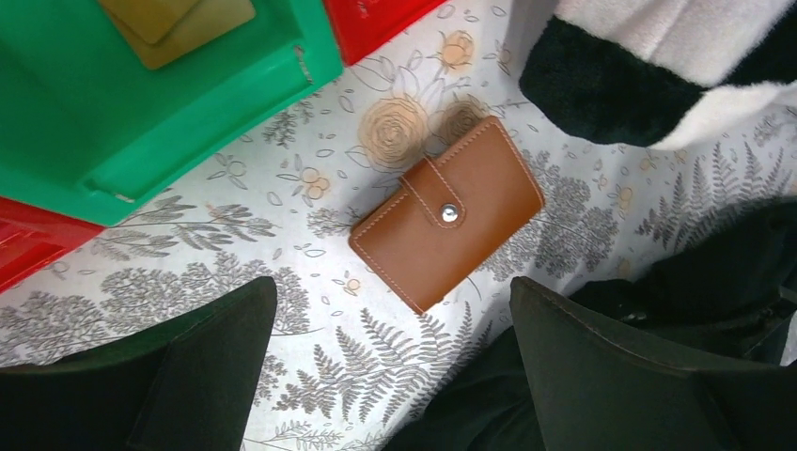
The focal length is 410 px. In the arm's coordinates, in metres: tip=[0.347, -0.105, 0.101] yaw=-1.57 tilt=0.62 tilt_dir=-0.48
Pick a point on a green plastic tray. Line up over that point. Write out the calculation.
Green plastic tray: pixel (112, 124)
Spot straight below the gripper: (347, 213)
Gap right in the image ≈ -0.101 m
Gap up in the image ≈ 0.052 m
Image right, in the arm's axes = (cos(yaw), sin(yaw)) = (cos(-1.57), sin(-1.57)) = (0.001, -1.000)
Image up, in the arm's axes = (-sin(yaw), cos(yaw)) = (1.000, 0.001)
Move = gap right · image right + gap up · image up = -0.101 · (0.001, -1.000) + 0.052 · (1.000, 0.001) = (0.052, 0.101) m
New position = tip + move = (0.347, -0.105) + (0.052, 0.101) = (0.399, -0.004) m
Distance to move = √(0.052² + 0.101²) = 0.114 m
Lined up before the move (within 0.02 m)? 0.114 ≥ 0.02, so no
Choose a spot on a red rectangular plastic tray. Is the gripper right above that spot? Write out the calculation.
Red rectangular plastic tray: pixel (369, 21)
Spot straight below the gripper: (347, 213)
Gap right in the image ≈ 0.003 m
Gap up in the image ≈ 0.092 m
Image right, in the arm's axes = (cos(yaw), sin(yaw)) = (cos(-1.57), sin(-1.57)) = (0.001, -1.000)
Image up, in the arm's axes = (-sin(yaw), cos(yaw)) = (1.000, 0.001)
Move = gap right · image right + gap up · image up = 0.003 · (0.001, -1.000) + 0.092 · (1.000, 0.001) = (0.092, -0.003) m
New position = tip + move = (0.347, -0.105) + (0.092, -0.003) = (0.439, -0.108) m
Distance to move = √(0.092² + (-0.003)²) = 0.092 m
Lined up (within 0.02 m)? 0.092 ≥ 0.02, so no
